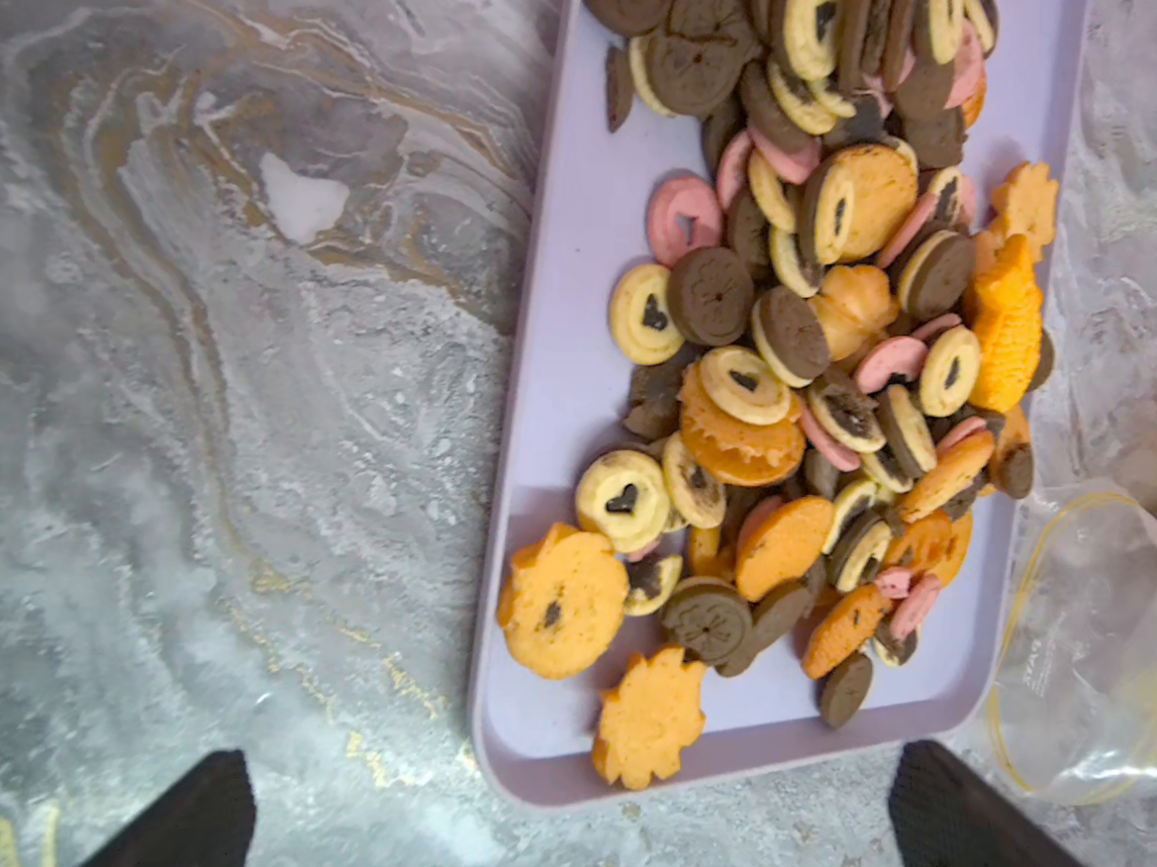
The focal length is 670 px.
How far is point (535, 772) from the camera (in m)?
0.209
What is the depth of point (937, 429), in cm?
25.0
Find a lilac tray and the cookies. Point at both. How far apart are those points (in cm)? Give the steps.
Lilac tray: pixel (560, 391), depth ≈ 20.7 cm
Cookies: pixel (795, 279), depth ≈ 22.9 cm
Difference in the image plane ≈ 8.8 cm
Depth difference = 22.9 - 20.7 = 2.2 cm
Straight-line distance = √(difference in the image plane² + depth difference²) = √(8.8² + 2.2²) = 9.1 cm
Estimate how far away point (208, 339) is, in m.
0.161
